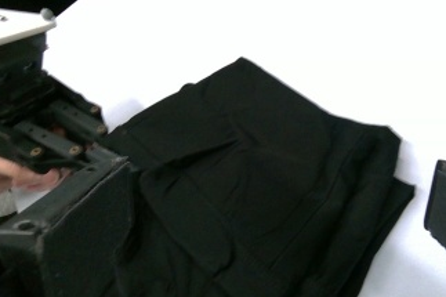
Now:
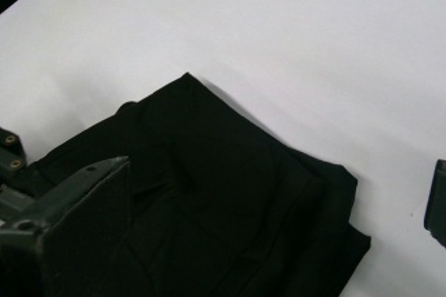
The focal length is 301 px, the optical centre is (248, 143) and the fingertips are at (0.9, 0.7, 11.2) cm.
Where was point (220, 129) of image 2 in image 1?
[274, 102]
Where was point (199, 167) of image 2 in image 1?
[258, 133]
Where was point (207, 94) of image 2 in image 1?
[262, 74]
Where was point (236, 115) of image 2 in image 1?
[288, 90]
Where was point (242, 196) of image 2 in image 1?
[299, 154]
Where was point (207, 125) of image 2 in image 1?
[263, 99]
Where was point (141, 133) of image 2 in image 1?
[205, 105]
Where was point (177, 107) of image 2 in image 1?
[235, 85]
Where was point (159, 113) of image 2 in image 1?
[219, 90]
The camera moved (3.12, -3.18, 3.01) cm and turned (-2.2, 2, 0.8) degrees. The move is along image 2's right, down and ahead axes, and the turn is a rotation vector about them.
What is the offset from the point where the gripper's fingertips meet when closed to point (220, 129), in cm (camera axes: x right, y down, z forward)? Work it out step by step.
In image 1: (274, 102)
Lens distortion: small
Corrected for the turn = (274, 102) rotated by (2.2, -2, -0.8) degrees = (263, 90)
Shift in x = 263 − 220 = 43 px
Pixels from centre = 263 − 248 = 15 px
Depth = (focal length × move right − pixels from centre × move ahead) ÷ shift = (301 × 3.12 − 15 × 3.01) ÷ 43 = (939.12 − 45.15) ÷ 43 = 893.97 ÷ 43 = 20.8 cm
Right of the camera = (x − centre x) × depth ÷ focal length = (220 − 248) × 20.8 ÷ 301 = -1.9 cm
Down from the camera = (y − centre y) × depth ÷ focal length = (129 − 143) × 20.8 ÷ 301 = -1.0 cm
From the fingertips = (right, down, depth) − fingertips = (-1.9, -1.0, 20.8) − (0.9, 0.7, 11.2) = (-2.8, -1.7, 9.6) cm
Between the fingers? no
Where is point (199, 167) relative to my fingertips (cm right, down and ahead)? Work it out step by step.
In image 1: (258, 133)
Lens distortion: small
Corrected for the turn = (258, 133) rotated by (2.2, -2, -0.8) degrees = (247, 121)
Shift in x = 247 − 199 = 48 px
Pixels from centre = 247 − 248 = -1 px
Depth = (focal length × move right − pixels from centre × move ahead) ÷ shift = (301 × 3.12 − (-1) × 3.01) ÷ 48 = (939.12 − (-3.01)) ÷ 48 = 942.13 ÷ 48 = 19.6 cm
Right of the camera = (x − centre x) × depth ÷ focal length = (199 − 248) × 19.6 ÷ 301 = -3.2 cm
Down from the camera = (y − centre y) × depth ÷ focal length = (167 − 143) × 19.6 ÷ 301 = 1.6 cm
From the fingertips = (right, down, depth) − fingertips = (-3.2, 1.6, 19.6) − (0.9, 0.7, 11.2) = (-4.1, 0.9, 8.4) cm
Between the fingers? no
